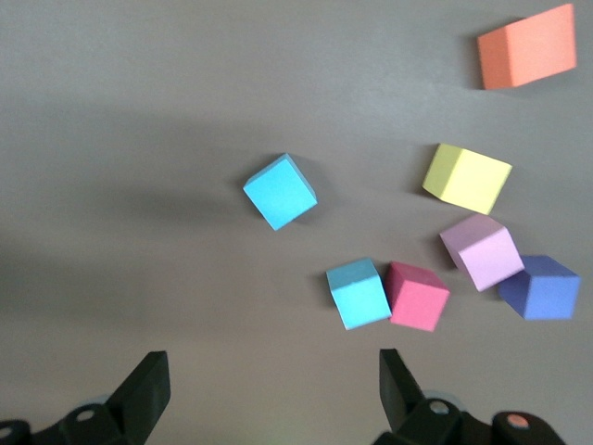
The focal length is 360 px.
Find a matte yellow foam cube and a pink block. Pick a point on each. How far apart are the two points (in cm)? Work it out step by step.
Matte yellow foam cube: at (464, 178), depth ≈ 39.2 cm
Pink block: at (417, 294), depth ≈ 43.9 cm
Offset in the image plane ≈ 14.1 cm
Depth offset = 43.9 − 39.2 = 4.7 cm
Straight-line distance = √(offset in the image plane² + depth offset²) = √(14.1² + 4.7²) = 14.9 cm
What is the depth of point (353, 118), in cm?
43.0
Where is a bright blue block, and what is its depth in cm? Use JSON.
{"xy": [542, 292], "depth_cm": 43.4}
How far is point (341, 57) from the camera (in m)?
0.410
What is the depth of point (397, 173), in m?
0.452
